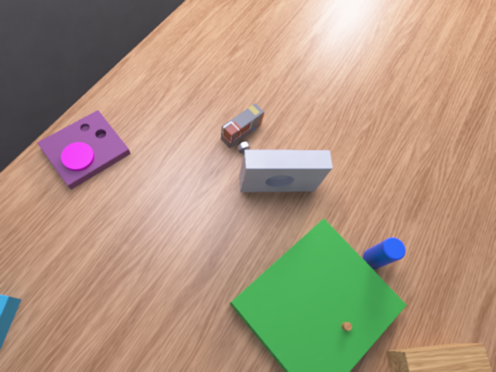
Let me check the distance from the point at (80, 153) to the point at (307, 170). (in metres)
0.242 m
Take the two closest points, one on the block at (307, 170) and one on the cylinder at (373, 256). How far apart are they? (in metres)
0.087 m
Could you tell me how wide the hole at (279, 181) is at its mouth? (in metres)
0.031 m
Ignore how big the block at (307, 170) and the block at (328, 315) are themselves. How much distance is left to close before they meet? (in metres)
0.040 m
